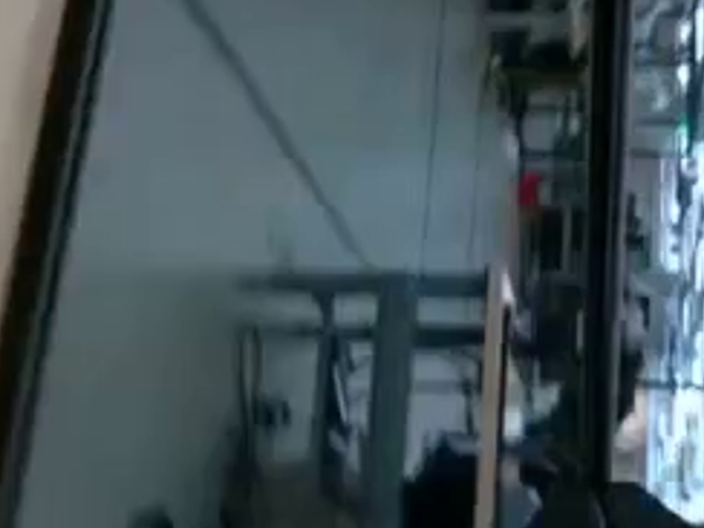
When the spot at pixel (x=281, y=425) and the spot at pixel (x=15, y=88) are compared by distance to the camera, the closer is the spot at pixel (x=15, y=88).
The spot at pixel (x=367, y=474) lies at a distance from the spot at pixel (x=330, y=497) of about 16 centimetres.
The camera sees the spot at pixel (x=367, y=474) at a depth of 292 centimetres.
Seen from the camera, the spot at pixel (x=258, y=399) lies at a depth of 309 centimetres.
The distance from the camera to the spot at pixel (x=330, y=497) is 298 centimetres.
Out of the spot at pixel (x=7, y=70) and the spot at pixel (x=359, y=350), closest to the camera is the spot at pixel (x=7, y=70).
